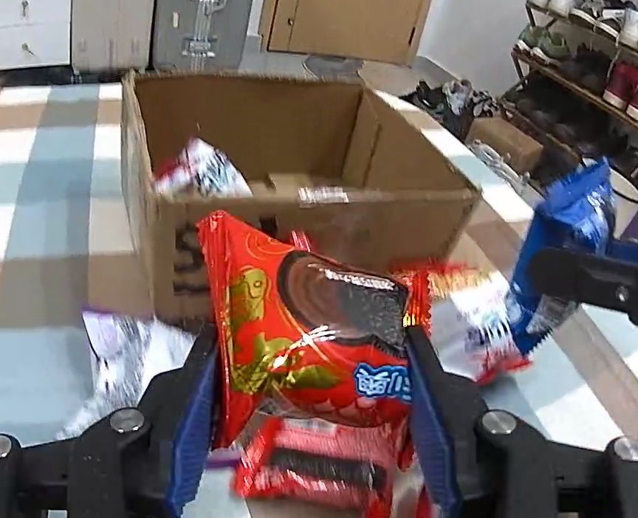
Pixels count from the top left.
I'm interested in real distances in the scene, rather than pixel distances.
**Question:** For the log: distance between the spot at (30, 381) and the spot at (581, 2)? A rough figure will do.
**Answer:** Around 2.08 meters.

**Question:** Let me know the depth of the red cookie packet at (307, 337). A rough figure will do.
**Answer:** Around 0.11 meters.

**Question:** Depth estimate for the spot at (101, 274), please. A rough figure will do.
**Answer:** Around 0.33 meters.

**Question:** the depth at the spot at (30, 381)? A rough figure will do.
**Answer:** Around 0.25 meters.

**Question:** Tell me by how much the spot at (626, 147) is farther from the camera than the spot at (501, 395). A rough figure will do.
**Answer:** Around 1.22 meters.

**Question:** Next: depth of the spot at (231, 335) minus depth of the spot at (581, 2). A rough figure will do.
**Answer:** Around -1.32 meters.

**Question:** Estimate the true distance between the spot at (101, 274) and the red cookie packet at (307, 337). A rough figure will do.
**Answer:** Around 0.28 meters.

